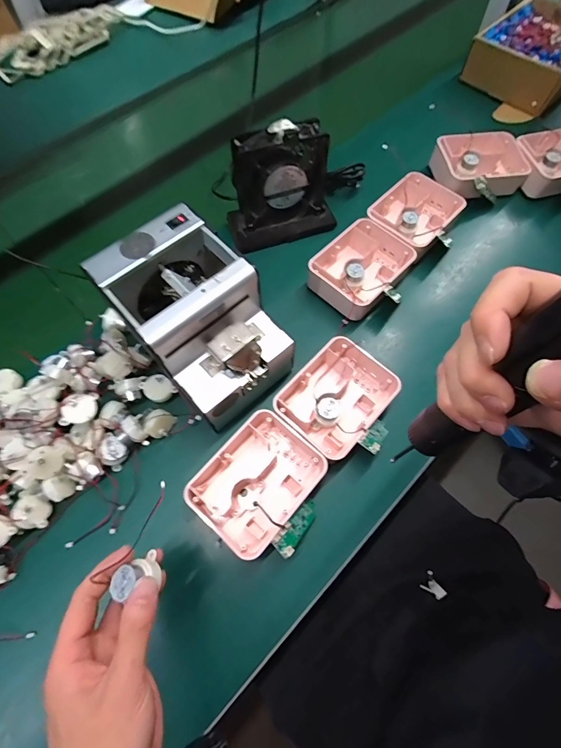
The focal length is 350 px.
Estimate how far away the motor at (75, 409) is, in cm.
38.5
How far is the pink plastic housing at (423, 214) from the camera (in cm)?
52.8
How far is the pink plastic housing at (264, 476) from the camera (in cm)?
38.0
